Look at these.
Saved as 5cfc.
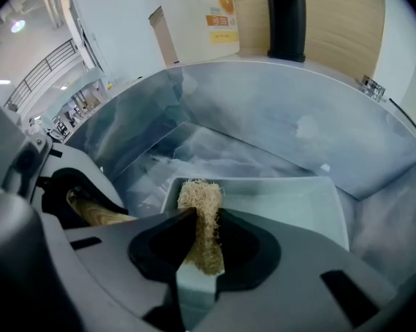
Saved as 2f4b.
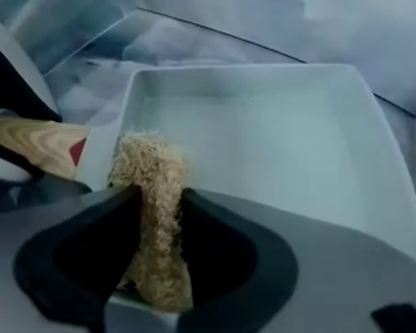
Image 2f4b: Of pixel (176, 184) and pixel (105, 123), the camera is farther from pixel (105, 123).
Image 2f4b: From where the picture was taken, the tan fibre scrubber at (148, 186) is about 10.7cm away.
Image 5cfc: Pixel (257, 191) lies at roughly 13.5cm from the camera.
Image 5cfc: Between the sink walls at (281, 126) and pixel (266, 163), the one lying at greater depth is pixel (266, 163).
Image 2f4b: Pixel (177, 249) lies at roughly 11.3cm from the camera.
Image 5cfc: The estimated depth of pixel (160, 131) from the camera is 23.5cm.
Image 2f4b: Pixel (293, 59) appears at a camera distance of 20.6cm.
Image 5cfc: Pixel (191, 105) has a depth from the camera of 20.9cm.
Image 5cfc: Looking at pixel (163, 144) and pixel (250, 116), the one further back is pixel (163, 144).
